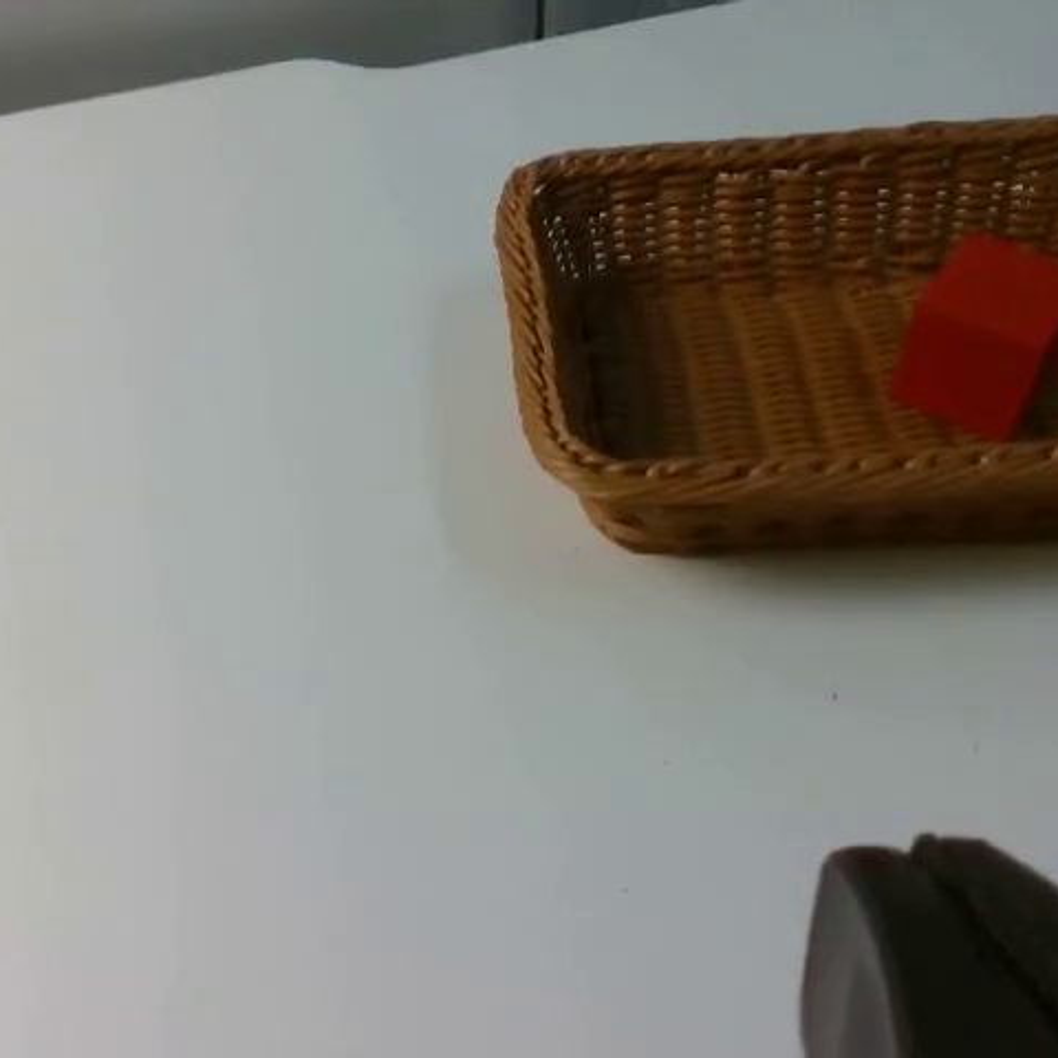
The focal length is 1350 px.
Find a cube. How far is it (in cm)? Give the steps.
Location: (988, 336)
Edge pixels: (940, 419), (1028, 247)
Apparent size = √((1028 − 940)² + (419 − 247)²) = 193 px
Physical size ≈ 7.4 cm
Depth = focal length × physical size ÷ apparent size = 1350 × 7.4 ÷ 193 = 51.8 cm
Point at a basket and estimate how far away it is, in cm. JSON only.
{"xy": [576, 441], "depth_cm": 47.5}
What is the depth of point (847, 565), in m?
0.511
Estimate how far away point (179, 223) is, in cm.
68.1
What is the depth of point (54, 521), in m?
0.548
